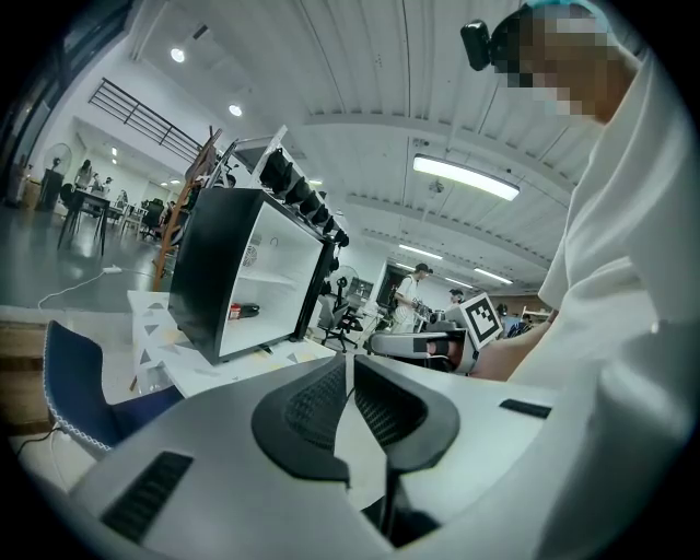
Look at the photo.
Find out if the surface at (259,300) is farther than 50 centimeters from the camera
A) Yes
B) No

A

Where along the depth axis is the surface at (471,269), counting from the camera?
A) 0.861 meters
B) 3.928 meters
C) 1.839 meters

B

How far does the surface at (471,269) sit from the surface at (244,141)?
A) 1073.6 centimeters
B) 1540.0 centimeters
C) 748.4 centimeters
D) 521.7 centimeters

D

